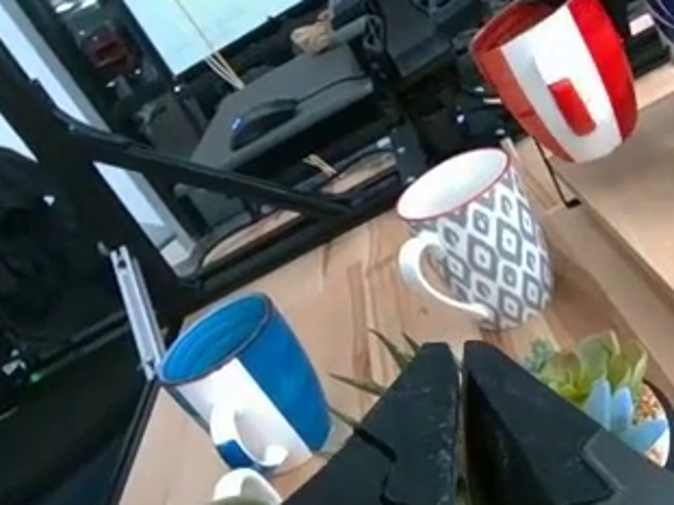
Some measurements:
<question>If the white handle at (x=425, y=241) is dragged toward the blue mug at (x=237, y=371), which side of the white handle leads, left or right?
A. left B. right</question>
<answer>A. left</answer>
<question>Someone behind the camera is looking at the white handle. Which way should they turn their head to see the blue mug, right or left?
A. right B. left</question>
<answer>B. left</answer>
<question>Plotting raw top-origin pixel (x, y) centers on a standard y-up chart, which point sits nearer the chart's top, the blue mug or the white handle?
A. the blue mug B. the white handle</question>
<answer>A. the blue mug</answer>
<question>Rotate this image 180 degrees: would the blue mug then appear higher than the white handle?
A. no B. yes</question>
<answer>B. yes</answer>
